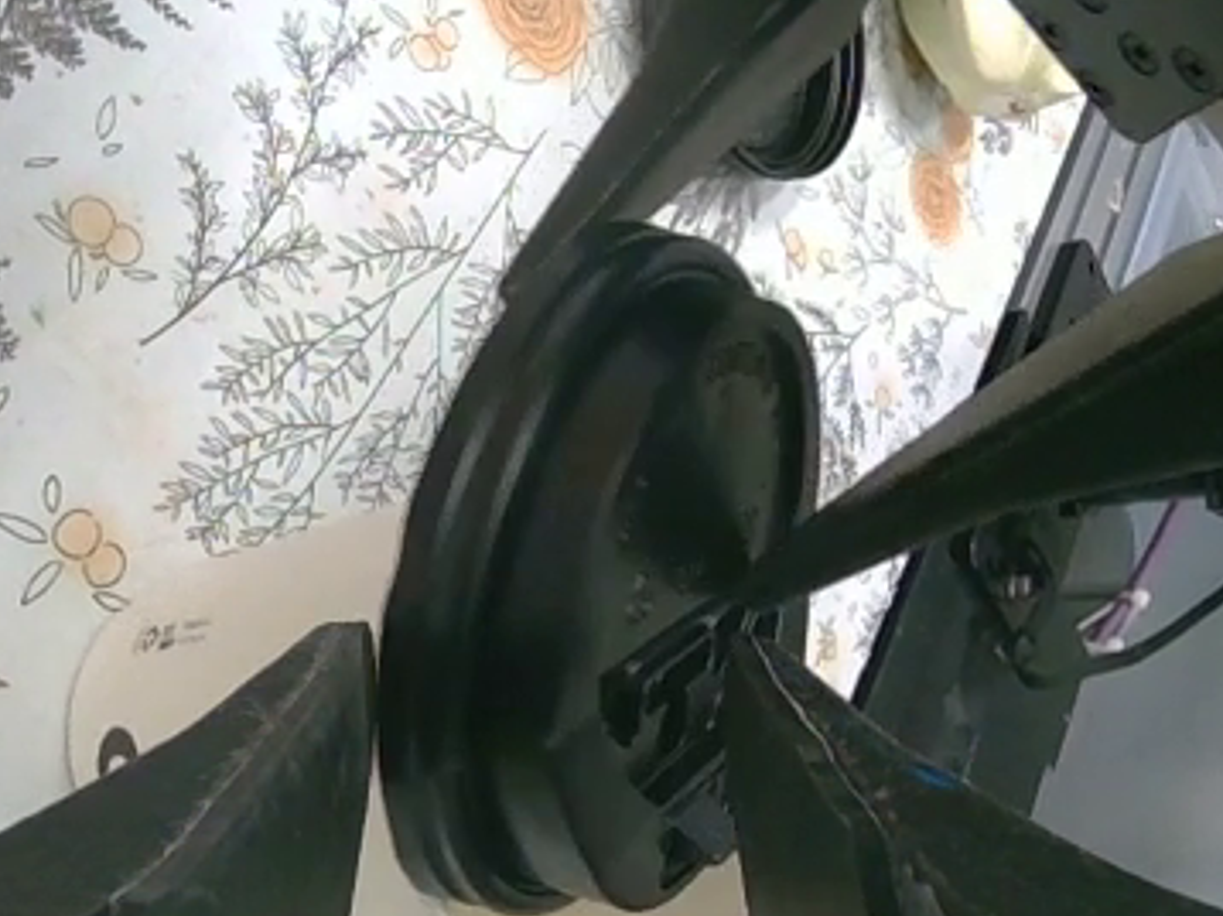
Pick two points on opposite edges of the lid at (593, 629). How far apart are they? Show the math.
Real size ≈ 8.3 cm
Opposite edges: (530, 912), (682, 238)
Size in the image = √((682 - 530)² + (912 - 238)²) = 691 px
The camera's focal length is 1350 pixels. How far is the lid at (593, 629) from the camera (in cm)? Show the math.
Depth = focal length × real size / size in the image = 1350 × 8.3 / 691 = 16.2 cm
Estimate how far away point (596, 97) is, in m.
0.374
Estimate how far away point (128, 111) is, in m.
0.268
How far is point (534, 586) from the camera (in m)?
0.143
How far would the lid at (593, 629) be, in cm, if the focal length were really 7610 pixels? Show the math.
Depth = focal length × real size / size in the image = 7610 × 8.3 / 691 = 91.4 cm
